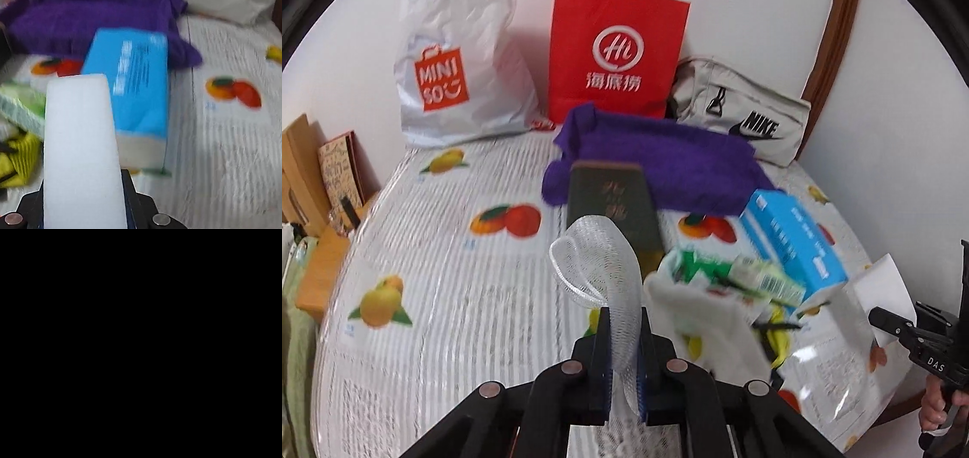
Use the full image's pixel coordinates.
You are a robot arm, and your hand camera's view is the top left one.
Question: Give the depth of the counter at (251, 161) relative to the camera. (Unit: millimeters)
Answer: 228 millimeters

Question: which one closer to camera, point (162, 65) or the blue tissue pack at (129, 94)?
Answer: the blue tissue pack at (129, 94)

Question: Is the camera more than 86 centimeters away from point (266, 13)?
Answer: nope

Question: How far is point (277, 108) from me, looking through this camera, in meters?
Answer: 0.283 meters

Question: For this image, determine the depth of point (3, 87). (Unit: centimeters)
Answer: 19.8 centimeters

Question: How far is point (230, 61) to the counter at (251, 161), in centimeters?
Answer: 17.5 centimeters

